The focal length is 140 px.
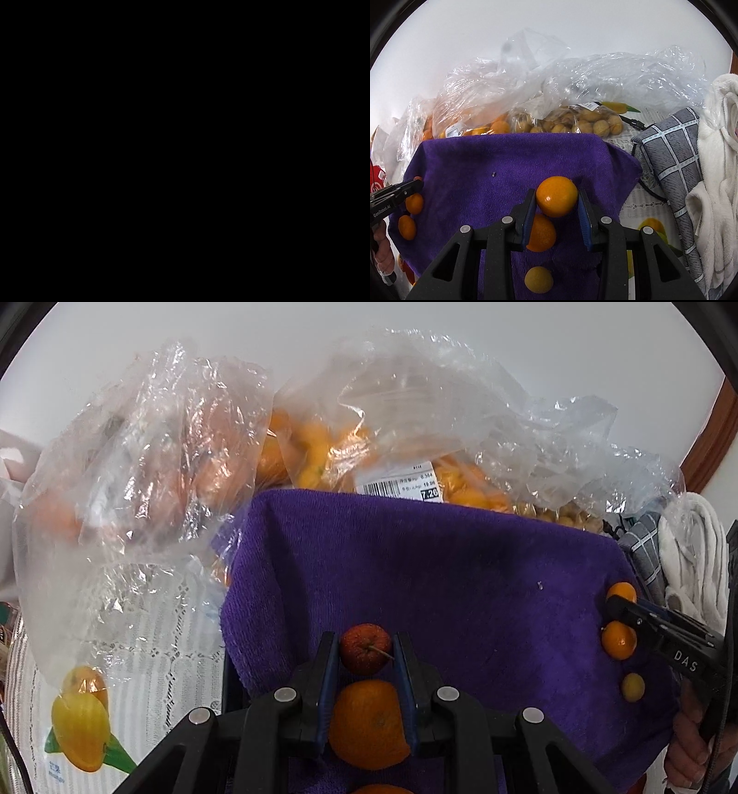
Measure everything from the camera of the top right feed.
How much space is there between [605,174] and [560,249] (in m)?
0.077

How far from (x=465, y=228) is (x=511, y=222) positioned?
0.095 feet

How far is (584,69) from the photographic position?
0.114 meters

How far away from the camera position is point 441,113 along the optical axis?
193mm

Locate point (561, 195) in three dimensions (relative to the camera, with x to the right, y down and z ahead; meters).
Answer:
(0.004, 0.028, 0.102)

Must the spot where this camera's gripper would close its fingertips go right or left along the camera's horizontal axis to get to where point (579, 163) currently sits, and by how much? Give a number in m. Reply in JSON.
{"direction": "right", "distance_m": 0.023}

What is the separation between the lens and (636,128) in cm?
18.2

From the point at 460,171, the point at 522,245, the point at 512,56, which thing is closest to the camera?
the point at 522,245

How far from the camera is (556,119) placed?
0.566 ft

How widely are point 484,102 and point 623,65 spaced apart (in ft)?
0.625

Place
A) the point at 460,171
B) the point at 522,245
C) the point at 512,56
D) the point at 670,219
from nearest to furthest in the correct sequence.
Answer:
the point at 522,245, the point at 670,219, the point at 512,56, the point at 460,171

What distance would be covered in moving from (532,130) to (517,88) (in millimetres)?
61

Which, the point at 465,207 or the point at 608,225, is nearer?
the point at 608,225

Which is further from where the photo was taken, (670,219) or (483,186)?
(483,186)

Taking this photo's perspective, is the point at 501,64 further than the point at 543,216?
Yes

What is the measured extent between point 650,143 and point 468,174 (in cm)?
23.2

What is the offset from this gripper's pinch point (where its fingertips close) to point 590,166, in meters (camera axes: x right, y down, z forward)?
(0.032, -0.027, 0.006)

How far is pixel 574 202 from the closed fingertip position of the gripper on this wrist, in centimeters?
2.7

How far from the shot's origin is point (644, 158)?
15.7cm

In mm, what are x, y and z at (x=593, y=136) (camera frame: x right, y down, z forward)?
(38, -22, 142)

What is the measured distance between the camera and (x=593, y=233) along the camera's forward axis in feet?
0.222

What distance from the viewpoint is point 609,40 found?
0.505ft

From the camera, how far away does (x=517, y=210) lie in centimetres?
8.5

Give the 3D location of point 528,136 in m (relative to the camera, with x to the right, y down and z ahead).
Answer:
(-0.031, -0.022, 0.155)

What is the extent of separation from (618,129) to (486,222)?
19.7 centimetres

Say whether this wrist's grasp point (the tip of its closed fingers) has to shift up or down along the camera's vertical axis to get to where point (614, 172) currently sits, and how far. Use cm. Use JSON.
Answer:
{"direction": "up", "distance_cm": 2.1}

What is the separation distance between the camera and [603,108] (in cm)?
17.8
